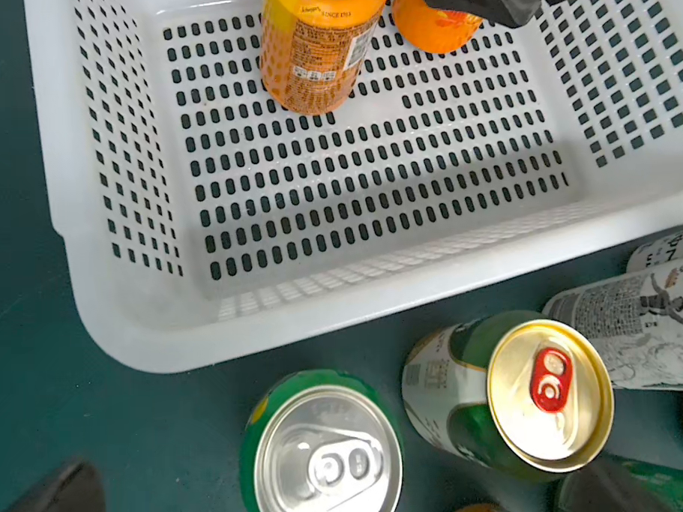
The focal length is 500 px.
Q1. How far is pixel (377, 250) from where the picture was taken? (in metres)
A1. 0.325 m

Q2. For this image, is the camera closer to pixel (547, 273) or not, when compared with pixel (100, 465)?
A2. no

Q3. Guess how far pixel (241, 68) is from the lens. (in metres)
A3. 0.335 m

